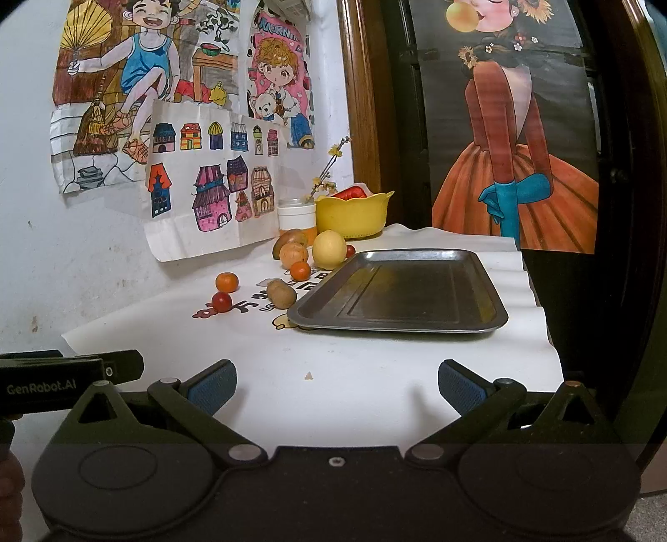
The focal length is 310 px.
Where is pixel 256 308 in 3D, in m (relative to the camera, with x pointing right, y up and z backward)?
(-0.093, -0.023, -0.353)

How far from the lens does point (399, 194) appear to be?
0.97m

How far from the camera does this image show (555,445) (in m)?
0.05

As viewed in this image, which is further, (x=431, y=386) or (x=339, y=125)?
(x=339, y=125)

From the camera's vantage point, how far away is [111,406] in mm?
62

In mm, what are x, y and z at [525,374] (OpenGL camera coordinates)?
(134, -62, -187)

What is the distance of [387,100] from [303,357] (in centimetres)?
89.3

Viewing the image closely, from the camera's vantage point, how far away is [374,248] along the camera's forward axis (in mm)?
632

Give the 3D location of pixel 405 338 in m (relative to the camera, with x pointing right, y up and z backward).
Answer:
(0.059, -0.043, -0.260)

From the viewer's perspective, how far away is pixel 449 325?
24.9 cm

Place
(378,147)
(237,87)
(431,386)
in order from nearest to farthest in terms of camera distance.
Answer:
(431,386) → (237,87) → (378,147)

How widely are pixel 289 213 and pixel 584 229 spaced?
3.033 ft

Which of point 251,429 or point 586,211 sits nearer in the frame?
point 251,429

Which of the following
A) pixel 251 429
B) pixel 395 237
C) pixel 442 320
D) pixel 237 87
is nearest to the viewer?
pixel 251 429

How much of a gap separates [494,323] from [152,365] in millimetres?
296

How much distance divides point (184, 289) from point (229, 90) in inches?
15.10

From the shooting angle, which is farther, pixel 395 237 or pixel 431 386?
pixel 395 237

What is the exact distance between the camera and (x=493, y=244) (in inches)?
23.51

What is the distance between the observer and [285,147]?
65.9 cm

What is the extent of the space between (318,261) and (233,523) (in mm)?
449

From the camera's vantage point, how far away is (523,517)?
0.03m

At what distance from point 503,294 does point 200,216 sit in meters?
0.47

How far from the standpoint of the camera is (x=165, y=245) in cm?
41.5
